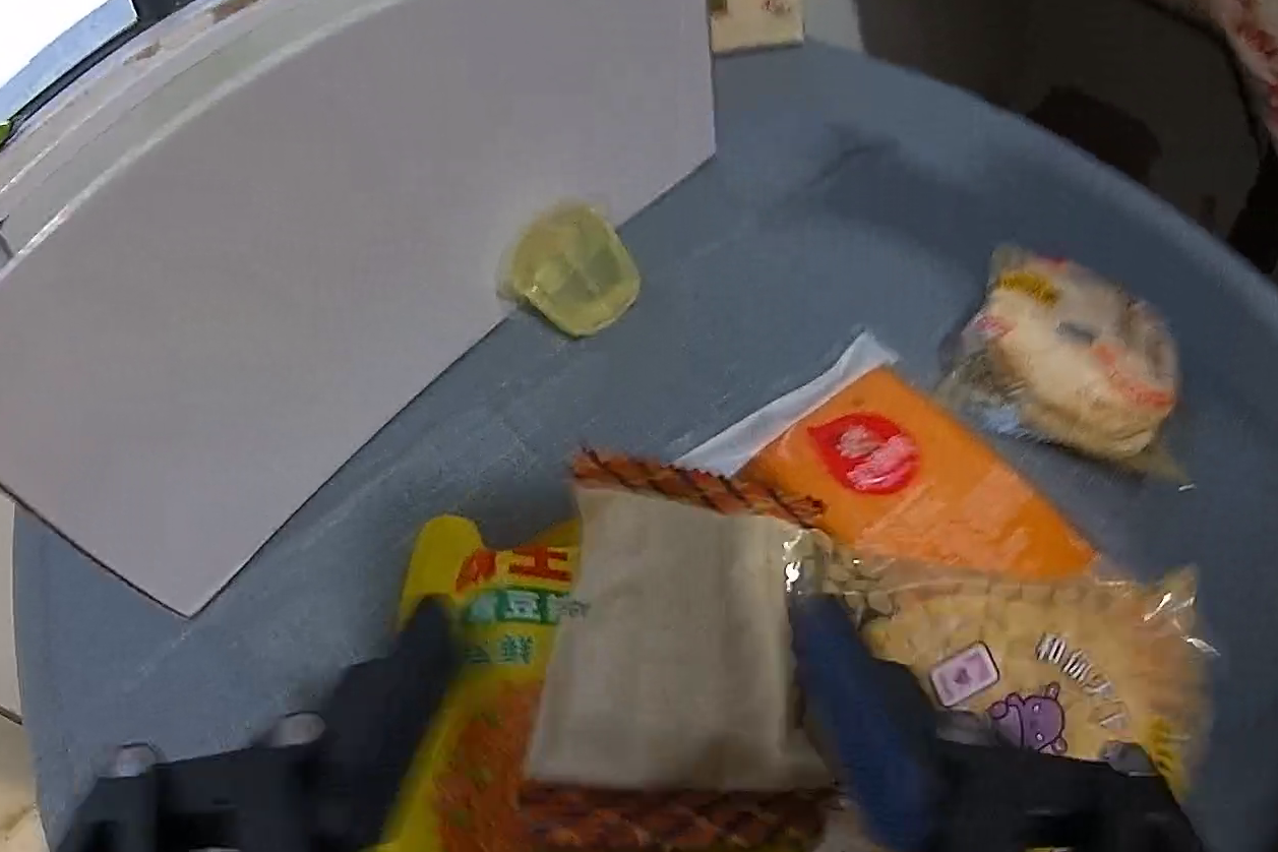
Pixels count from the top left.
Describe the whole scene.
A dark two-fingered gripper reaches over a rounded blue-grey surface holding several packaged items, including yellow, orange and clear wrappers. A small translucent yellow-green object sits near the middle, beside a large pale flat panel on the left. A pale item with reddish-brown patterned edges lies between the gripper's fingers.

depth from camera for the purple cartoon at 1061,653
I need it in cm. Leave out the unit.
9.8

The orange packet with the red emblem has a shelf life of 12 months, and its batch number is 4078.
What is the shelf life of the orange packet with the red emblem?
Its shelf life is 12 months.

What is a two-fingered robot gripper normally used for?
It is used for grasping, lifting and moving objects.

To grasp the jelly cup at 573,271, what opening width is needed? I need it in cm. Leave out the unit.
4.5

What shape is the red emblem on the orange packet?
Round with a pointed corner

